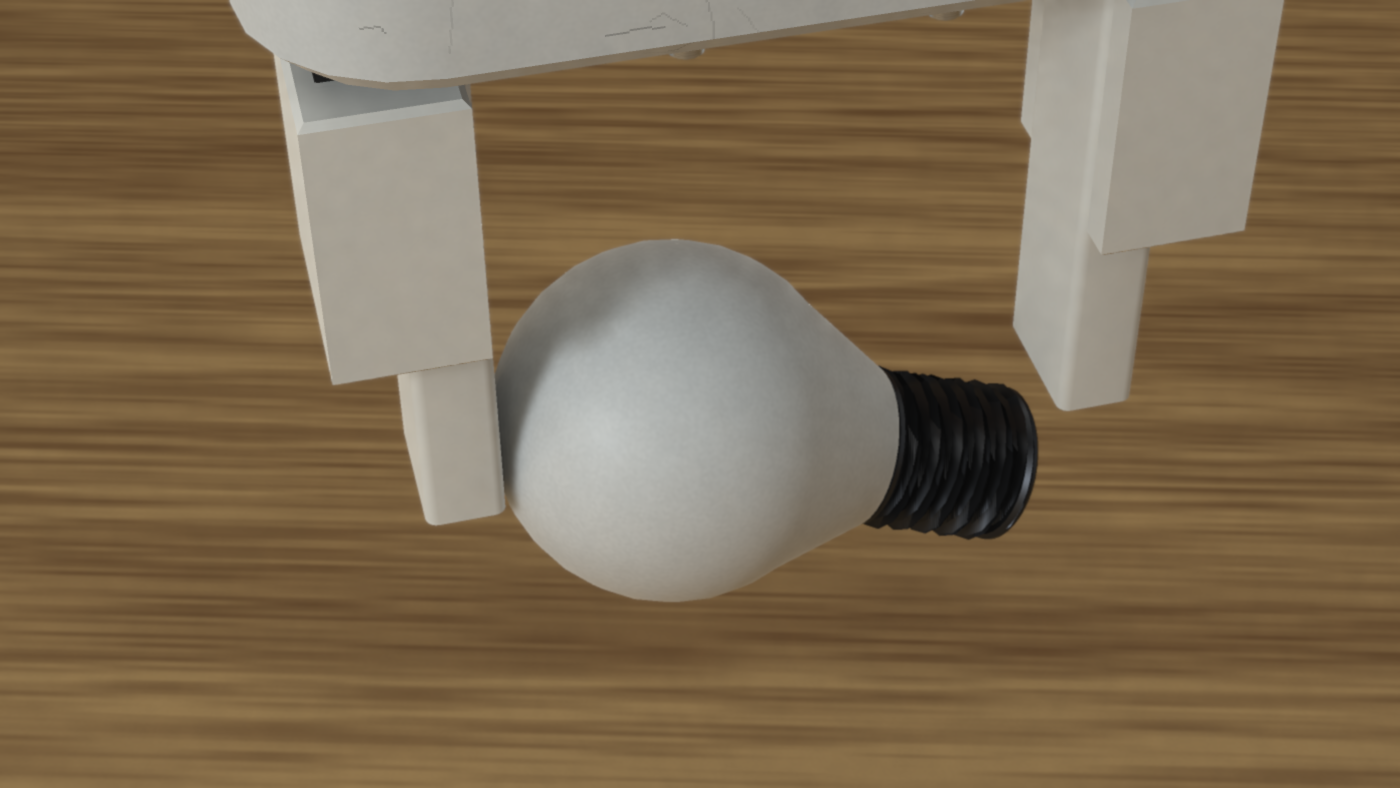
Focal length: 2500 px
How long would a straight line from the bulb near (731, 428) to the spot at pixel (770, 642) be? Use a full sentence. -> The distance separating the bulb near (731, 428) and the spot at pixel (770, 642) is roughly 144 millimetres.
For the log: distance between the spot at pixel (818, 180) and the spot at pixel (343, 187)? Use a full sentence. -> Between the spot at pixel (818, 180) and the spot at pixel (343, 187), the distance is 353 millimetres.
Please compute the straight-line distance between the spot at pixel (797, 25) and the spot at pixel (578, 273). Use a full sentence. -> The distance of the spot at pixel (797, 25) from the spot at pixel (578, 273) is about 75 millimetres.
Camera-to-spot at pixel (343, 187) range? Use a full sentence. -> From the lens, the spot at pixel (343, 187) is about 316 millimetres away.
